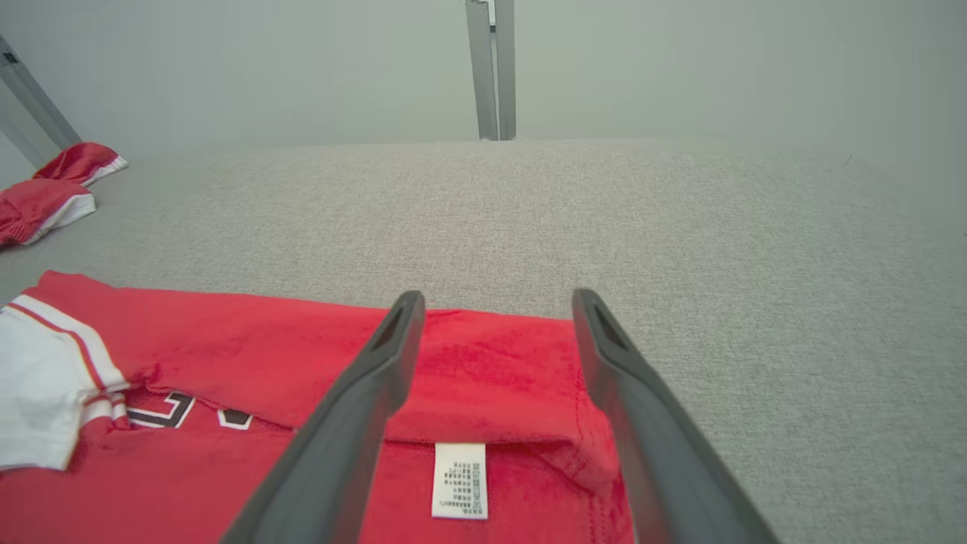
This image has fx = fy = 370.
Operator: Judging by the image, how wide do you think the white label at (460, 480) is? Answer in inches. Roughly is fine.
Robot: about 1 in
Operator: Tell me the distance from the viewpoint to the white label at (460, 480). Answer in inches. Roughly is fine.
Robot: about 7 in
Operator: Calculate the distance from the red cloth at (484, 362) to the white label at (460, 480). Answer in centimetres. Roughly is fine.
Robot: about 6 cm
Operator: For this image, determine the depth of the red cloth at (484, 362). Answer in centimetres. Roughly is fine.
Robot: about 20 cm
